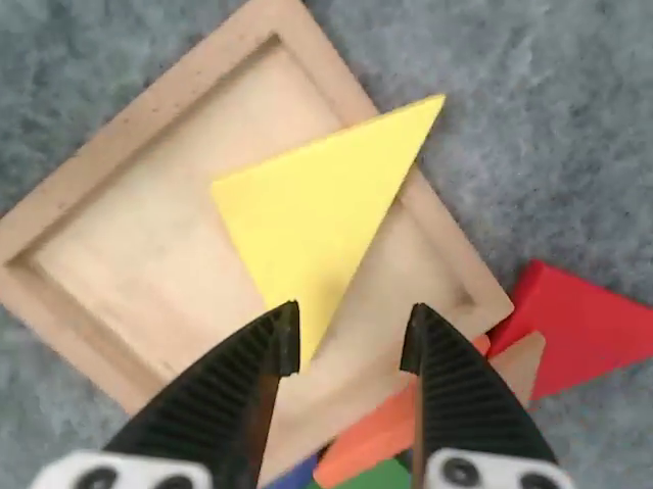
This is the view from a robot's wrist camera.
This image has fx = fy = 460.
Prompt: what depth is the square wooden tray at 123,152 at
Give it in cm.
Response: 13.2

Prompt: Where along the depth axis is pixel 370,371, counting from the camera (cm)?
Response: 16.2

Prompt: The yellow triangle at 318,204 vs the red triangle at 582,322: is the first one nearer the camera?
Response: Yes.

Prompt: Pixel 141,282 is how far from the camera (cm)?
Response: 14.8

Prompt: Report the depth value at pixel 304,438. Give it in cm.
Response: 17.1

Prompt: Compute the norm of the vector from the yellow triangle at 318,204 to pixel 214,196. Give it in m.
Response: 0.030

